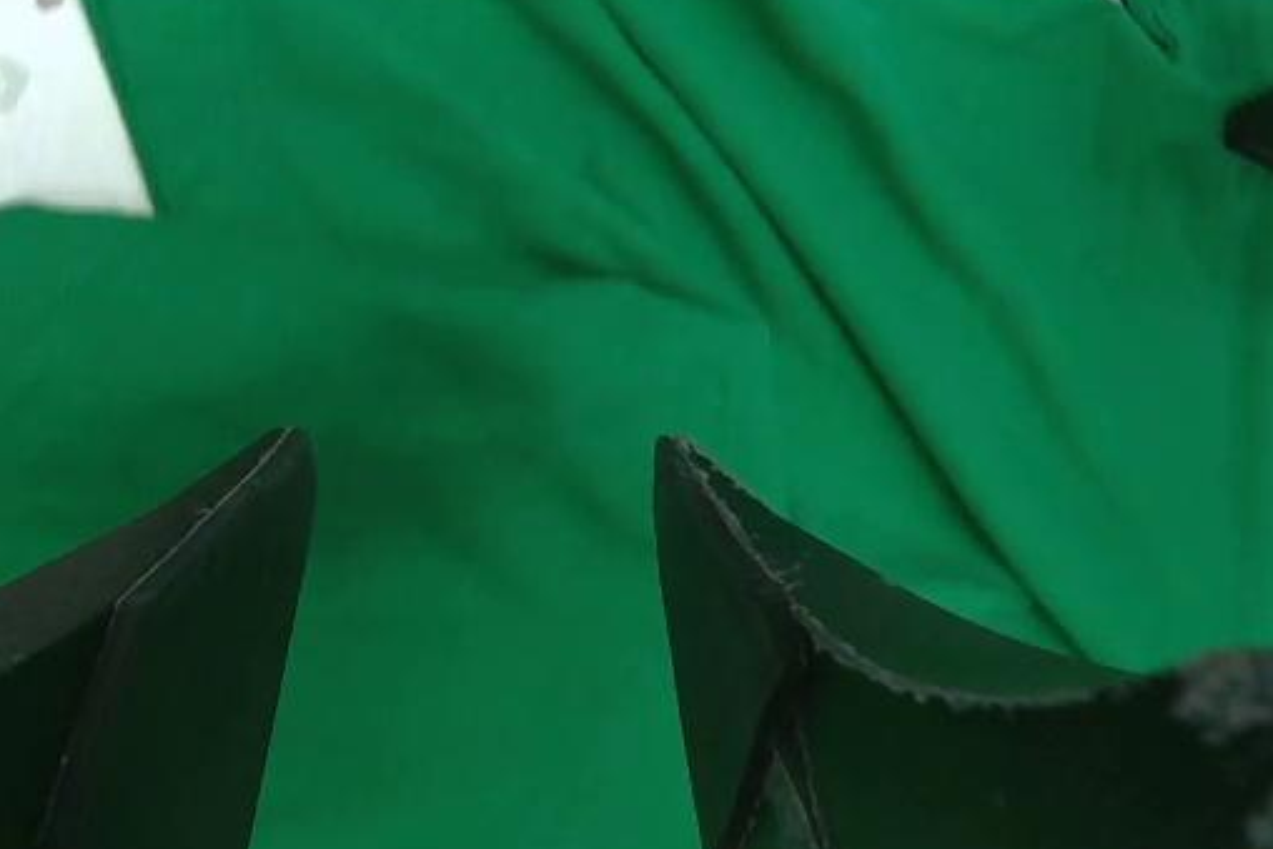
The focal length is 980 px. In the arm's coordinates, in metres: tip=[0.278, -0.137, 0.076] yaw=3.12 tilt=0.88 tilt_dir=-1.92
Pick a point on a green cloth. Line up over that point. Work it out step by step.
Green cloth: at (560, 141)
Where the gripper would land: (385, 404)
Offset right in the image ≈ 0.041 m
Offset up in the image ≈ 0.057 m
Image right, in the arm's axes = (cos(yaw), sin(yaw)) = (cos(3.12), sin(3.12)) = (-1.000, 0.022)
Image up, in the arm's axes = (-sin(yaw), cos(yaw)) = (-0.022, -1.000)
Move = offset right × image right + offset up × image up = 0.041 × (-1.000, 0.022) + 0.057 × (-0.022, -1.000) = (-0.042, -0.056) m
Goal = tip + move = (0.278, -0.137) + (-0.042, -0.056) = (0.236, -0.193) m
Length of the move = √((-0.042)² + (-0.056)²) = 0.070 m
Already lined up (within 0.02 m)? 0.070 ≥ 0.02, so no
